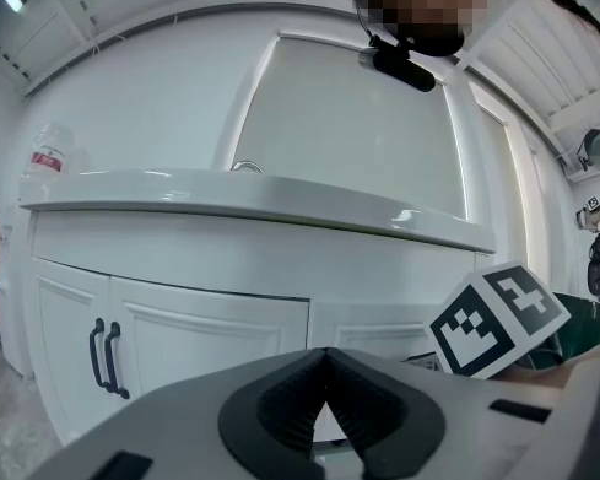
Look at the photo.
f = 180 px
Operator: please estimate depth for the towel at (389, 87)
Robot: I don't see any towel in this image.
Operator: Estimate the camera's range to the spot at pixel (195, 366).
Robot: 19.6 centimeters.
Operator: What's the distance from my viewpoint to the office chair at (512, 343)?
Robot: I can't spot any office chair.
